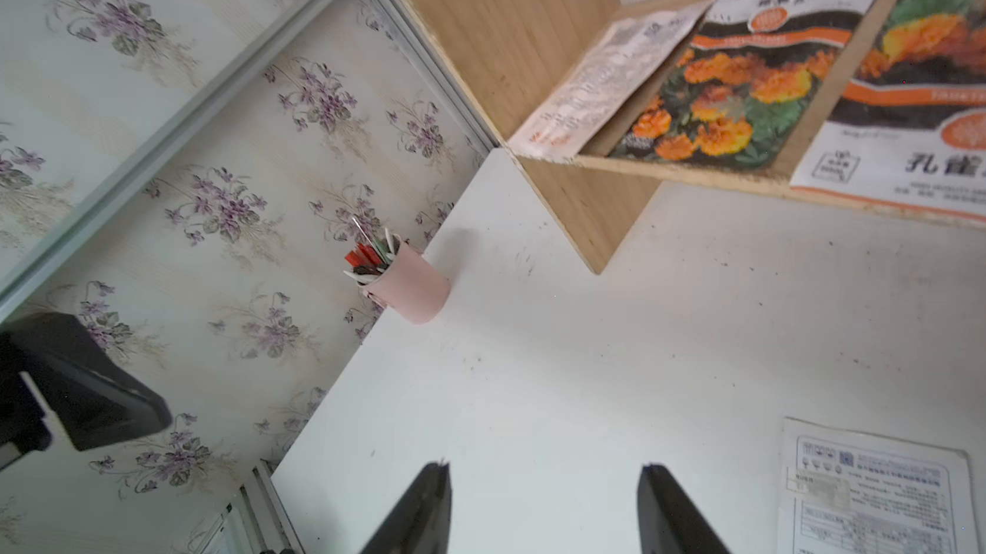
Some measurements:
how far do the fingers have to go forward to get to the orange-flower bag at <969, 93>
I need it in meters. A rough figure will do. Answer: 0.13 m
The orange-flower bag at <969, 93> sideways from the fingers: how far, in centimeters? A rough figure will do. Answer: Right: 19 cm
